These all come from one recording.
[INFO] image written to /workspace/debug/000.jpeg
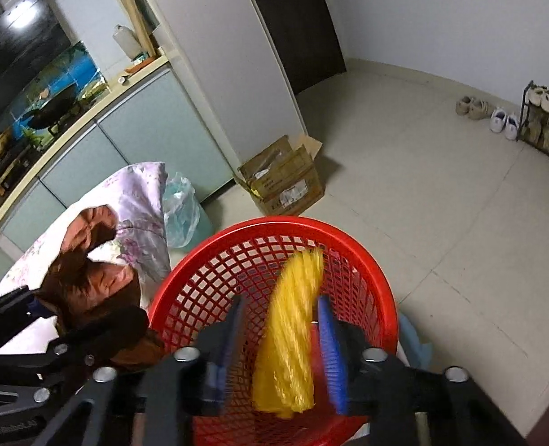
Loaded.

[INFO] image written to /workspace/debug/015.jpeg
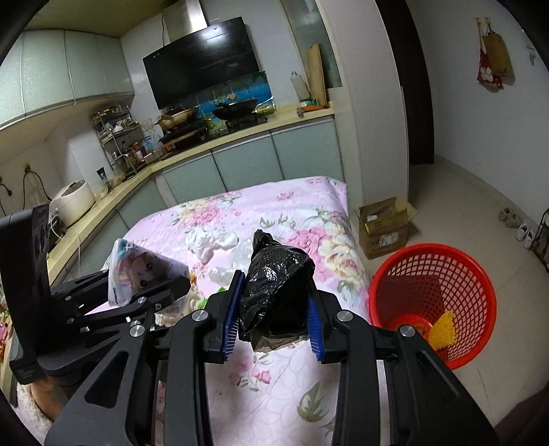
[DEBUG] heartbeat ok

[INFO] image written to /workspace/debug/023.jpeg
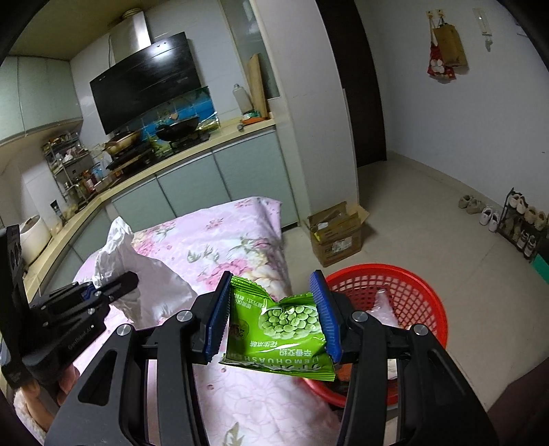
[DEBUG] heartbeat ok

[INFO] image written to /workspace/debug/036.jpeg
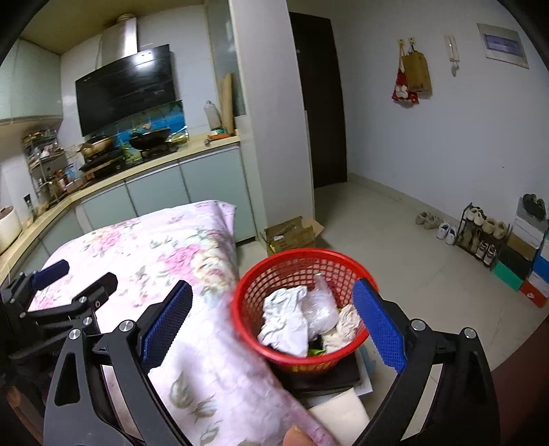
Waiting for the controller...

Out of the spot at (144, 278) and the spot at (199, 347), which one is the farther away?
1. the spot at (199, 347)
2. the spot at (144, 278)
2
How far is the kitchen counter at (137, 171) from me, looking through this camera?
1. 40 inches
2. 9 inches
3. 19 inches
1
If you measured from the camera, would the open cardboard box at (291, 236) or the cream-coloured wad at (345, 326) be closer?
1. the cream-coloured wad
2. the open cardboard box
1
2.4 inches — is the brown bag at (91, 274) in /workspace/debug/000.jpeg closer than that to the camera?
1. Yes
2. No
2
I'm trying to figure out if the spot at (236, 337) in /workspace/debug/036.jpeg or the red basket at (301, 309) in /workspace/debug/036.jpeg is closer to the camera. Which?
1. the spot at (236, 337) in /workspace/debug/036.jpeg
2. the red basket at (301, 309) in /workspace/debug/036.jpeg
1
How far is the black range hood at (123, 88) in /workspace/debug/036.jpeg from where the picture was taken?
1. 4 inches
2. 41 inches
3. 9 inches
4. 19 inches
2
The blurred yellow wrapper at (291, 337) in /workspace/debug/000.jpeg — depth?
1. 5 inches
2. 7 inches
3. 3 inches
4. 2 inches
1
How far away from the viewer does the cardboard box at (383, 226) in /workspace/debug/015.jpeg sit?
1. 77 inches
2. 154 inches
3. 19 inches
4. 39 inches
4
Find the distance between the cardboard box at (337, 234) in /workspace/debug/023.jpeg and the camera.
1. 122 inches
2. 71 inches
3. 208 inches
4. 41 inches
4
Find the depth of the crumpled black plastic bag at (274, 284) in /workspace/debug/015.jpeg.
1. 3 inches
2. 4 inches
2
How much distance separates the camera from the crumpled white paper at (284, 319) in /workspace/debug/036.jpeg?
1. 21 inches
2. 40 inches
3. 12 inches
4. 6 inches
3
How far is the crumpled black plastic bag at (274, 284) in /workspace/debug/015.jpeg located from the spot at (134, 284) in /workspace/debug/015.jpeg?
4 inches
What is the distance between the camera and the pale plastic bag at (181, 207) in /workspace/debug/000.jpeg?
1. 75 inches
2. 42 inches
2
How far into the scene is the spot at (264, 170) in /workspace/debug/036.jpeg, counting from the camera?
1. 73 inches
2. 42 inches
2
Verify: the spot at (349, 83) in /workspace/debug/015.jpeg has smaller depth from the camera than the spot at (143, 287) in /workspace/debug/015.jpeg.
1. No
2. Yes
1
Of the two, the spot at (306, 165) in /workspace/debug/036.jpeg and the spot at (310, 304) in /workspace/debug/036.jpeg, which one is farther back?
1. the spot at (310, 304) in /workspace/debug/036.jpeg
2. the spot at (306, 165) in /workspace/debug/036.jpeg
2
